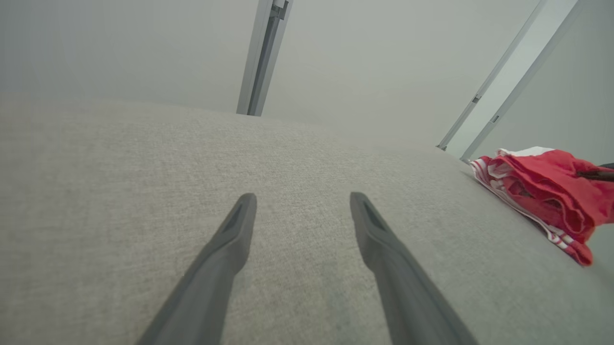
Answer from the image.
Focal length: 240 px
Determine whether the surface at (249, 143) or the surface at (205, 304) is closer to the camera.
Answer:
surface at (205, 304)
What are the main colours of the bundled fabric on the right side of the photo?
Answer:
Red and white.
What's the z-distance of the surface at (76, 322) from the camera in mm? Leave out the unit.
Answer:
72
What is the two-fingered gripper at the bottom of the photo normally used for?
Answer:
It is normally used for grasping and holding objects.
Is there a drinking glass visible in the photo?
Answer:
No, there is no drinking glass visible in the photo.
Estimate depth: the garment at (541, 187). Report lengths in mm. Leave out the unit.
Answer:
286
What depth would a depth sensor at the camera report for the surface at (393, 213) in mm? Leave out the unit.
Answer:
191
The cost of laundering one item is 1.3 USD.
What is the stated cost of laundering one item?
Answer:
1.3 USD.
